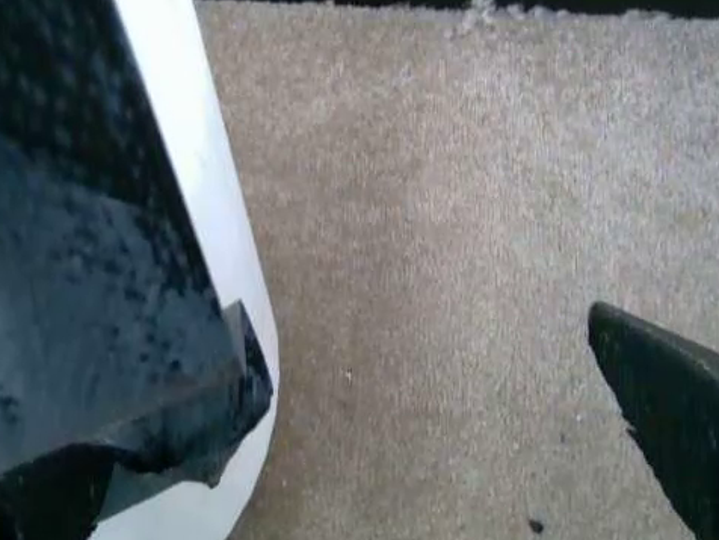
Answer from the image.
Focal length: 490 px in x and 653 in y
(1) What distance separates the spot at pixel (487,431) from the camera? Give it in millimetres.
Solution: Looks like 290mm.
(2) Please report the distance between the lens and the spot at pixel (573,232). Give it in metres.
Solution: I'd estimate 0.336m.
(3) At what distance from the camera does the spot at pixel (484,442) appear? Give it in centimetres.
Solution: Around 28.8cm.
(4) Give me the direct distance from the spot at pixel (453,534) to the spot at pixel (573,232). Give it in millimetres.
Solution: Around 168mm, point to point.
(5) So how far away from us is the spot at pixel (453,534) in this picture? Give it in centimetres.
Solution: Roughly 26.9cm.
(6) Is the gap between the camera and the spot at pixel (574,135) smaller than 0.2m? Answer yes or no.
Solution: No
